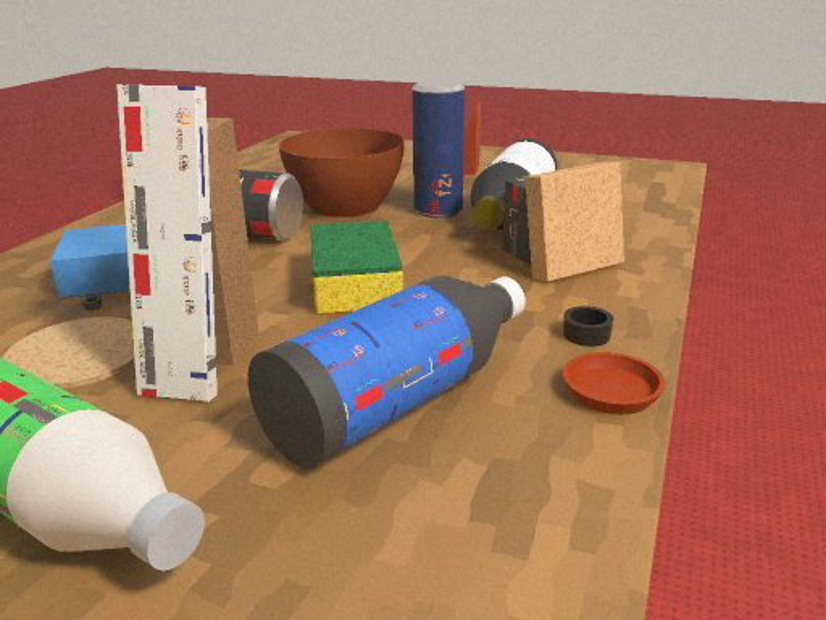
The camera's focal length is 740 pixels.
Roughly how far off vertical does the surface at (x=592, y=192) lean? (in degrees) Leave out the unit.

12

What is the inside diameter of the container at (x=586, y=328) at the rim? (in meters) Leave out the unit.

0.027

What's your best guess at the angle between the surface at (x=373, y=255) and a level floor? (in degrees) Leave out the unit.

0

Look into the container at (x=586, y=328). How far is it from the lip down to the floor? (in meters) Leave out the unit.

0.013

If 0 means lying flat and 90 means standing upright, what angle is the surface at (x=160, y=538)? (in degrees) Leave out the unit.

89

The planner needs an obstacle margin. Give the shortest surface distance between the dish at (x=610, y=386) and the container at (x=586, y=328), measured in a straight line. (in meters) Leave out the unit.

0.027

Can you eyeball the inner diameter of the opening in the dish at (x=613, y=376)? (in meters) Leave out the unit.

0.056

